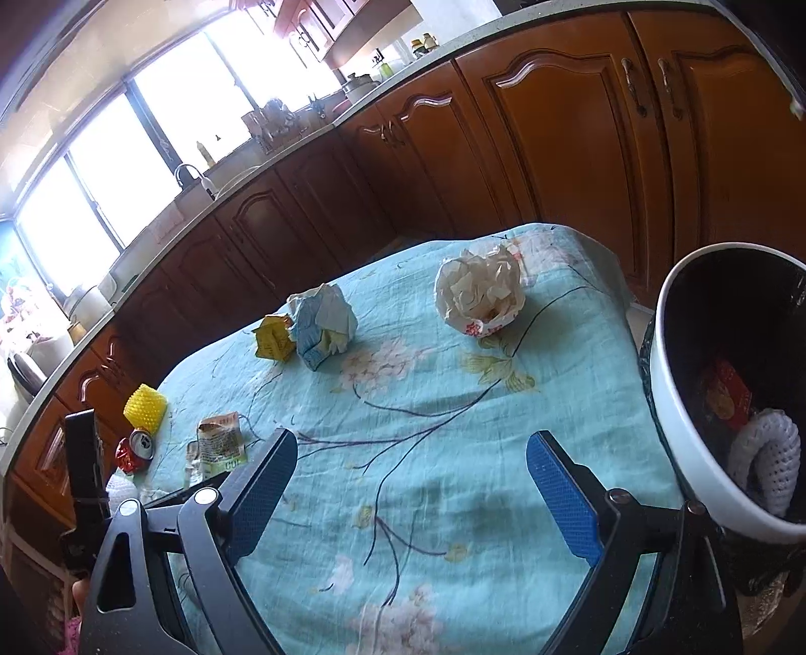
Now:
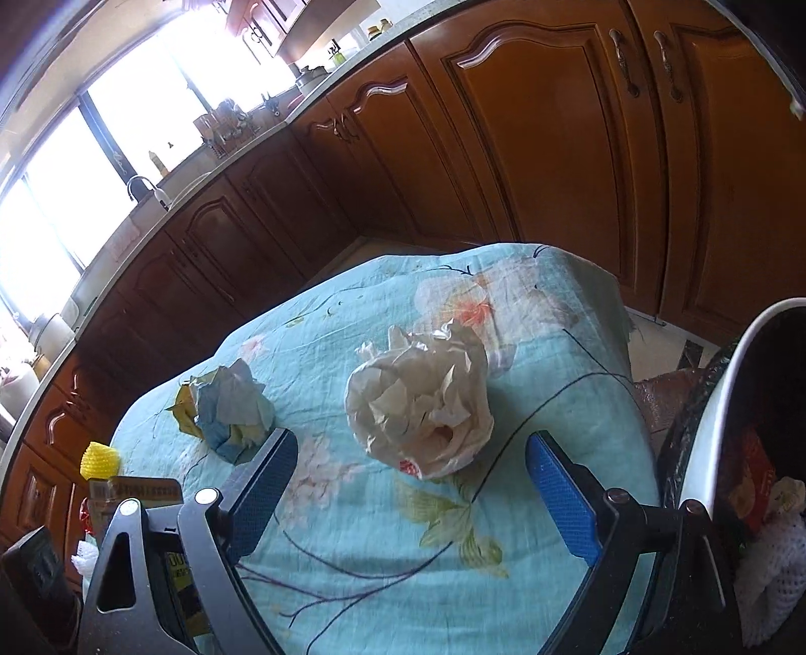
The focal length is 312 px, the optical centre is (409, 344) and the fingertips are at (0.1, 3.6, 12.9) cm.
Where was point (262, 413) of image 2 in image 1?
[350, 325]
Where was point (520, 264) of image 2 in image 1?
[541, 232]
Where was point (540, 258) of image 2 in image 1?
[555, 230]
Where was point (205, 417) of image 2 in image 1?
[303, 323]
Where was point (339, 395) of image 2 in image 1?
[412, 312]
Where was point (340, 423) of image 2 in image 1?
[414, 328]
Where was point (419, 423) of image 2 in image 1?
[480, 298]
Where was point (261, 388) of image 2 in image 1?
[349, 307]
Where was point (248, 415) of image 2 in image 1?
[339, 324]
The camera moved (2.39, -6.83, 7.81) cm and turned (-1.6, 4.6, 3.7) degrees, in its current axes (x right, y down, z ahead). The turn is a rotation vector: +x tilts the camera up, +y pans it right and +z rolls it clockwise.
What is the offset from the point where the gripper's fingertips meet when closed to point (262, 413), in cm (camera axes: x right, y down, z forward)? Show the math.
Match in image 1: (350, 325)
Lens distortion: too large to triangulate
Depth ≈ 20.0 cm
Right of the camera ≈ -10.4 cm
Down from the camera ≈ 4.9 cm
Offset = (right, down, depth) - fingertips = (-10.4, 4.9, 20.0) - (0.1, 3.6, 12.9) = (-10.5, 1.3, 7.1) cm
Is that point where the fingertips would close? no
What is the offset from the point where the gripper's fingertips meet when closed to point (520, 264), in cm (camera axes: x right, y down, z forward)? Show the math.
Match in image 1: (541, 232)
Lens distortion: too large to triangulate
Depth ≈ 19.4 cm
Right of the camera ≈ 7.4 cm
Down from the camera ≈ -5.4 cm
Offset = (right, down, depth) - fingertips = (7.4, -5.4, 19.4) - (0.1, 3.6, 12.9) = (7.3, -9.0, 6.5) cm
Is that point where the fingertips would close? no
